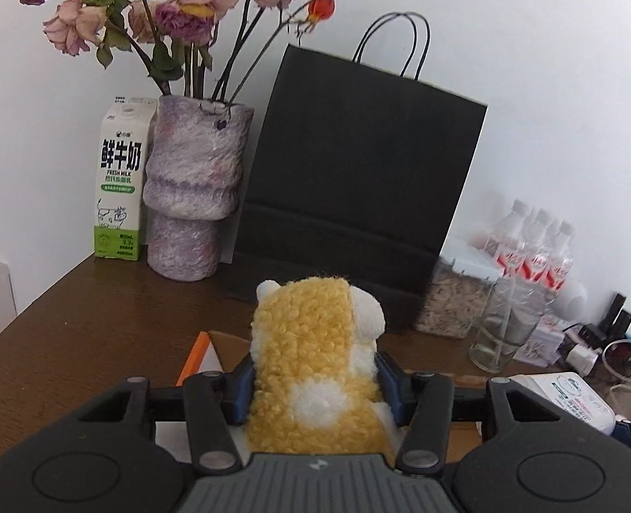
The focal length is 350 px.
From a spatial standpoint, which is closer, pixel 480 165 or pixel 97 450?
pixel 97 450

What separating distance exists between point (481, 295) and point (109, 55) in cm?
57.6

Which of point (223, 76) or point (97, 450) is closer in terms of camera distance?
point (97, 450)

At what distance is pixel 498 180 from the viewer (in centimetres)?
51.0

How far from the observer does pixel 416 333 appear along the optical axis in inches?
19.31

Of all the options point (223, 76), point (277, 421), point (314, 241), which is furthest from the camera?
point (314, 241)

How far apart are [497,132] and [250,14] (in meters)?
0.406

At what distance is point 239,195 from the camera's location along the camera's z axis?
1.497 ft

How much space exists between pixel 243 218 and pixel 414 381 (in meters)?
0.350

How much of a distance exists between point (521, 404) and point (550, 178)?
1.922 ft

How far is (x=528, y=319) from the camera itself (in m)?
0.472

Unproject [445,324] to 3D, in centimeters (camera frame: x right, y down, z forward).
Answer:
(19.2, 10.0, 48.2)

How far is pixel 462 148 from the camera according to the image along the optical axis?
1.251 ft

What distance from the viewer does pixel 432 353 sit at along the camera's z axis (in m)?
0.450

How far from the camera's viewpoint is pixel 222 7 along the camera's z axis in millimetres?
265

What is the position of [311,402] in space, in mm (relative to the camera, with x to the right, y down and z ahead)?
(-1, 45, 101)

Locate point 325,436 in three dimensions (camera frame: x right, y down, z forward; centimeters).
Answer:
(0.3, 5.3, 9.3)

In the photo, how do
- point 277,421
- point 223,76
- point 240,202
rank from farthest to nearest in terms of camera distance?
1. point 240,202
2. point 223,76
3. point 277,421

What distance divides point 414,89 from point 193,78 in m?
0.264

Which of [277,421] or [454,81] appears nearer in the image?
[277,421]

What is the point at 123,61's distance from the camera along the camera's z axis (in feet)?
1.442

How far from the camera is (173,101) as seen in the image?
14.07 inches

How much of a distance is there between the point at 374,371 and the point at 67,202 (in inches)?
25.55
